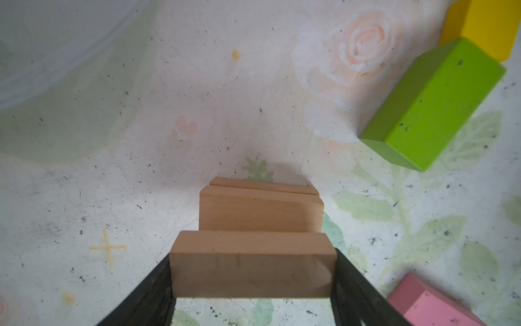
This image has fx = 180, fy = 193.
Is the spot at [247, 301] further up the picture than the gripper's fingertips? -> no
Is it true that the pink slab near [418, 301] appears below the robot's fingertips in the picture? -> yes
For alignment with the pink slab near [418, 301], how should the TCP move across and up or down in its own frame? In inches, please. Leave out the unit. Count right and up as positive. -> (+4.6, -2.1)
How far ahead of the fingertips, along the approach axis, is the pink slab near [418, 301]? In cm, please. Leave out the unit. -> 0.9
